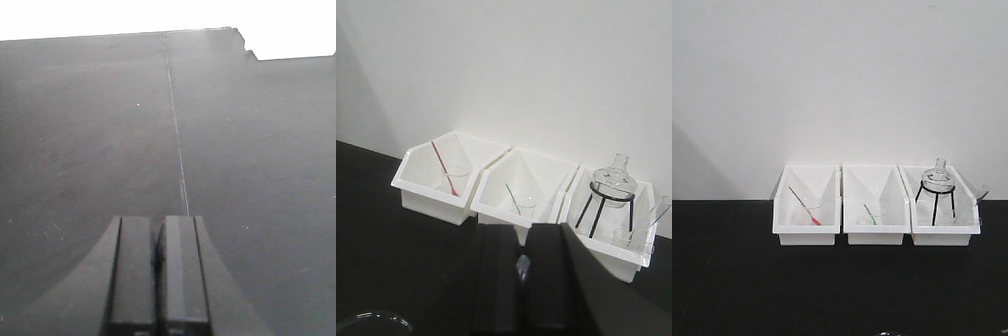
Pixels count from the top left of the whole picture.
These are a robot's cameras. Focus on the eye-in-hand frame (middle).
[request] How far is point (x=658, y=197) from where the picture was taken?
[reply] 72.6 centimeters
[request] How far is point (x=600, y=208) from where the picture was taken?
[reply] 58.8 centimeters
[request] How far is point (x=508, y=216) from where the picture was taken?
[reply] 59.6 centimeters
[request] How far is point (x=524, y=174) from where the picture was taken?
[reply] 79.4 centimeters
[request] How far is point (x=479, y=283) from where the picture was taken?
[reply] 8.9 centimeters
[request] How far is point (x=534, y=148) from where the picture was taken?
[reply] 78.5 centimeters
